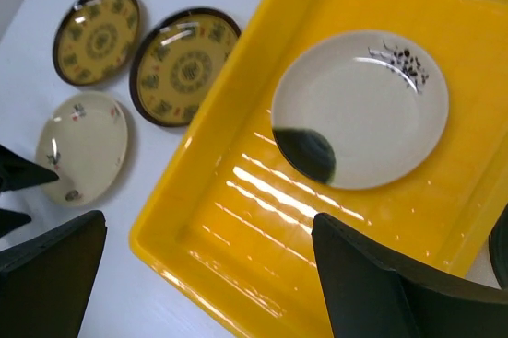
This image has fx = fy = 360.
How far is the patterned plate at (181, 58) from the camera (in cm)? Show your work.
Physical span ~ 14.9 cm
Opposite edges: (146, 117), (209, 8)
Span in pixels = sqrt((209 - 146)**2 + (117 - 8)**2) = 126 px
Depth = focal length * physical span / span in pixels = 360 * 14.9 / 126 = 42.6 cm
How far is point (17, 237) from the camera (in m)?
0.490
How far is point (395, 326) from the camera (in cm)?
7.8
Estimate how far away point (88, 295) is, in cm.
13.1
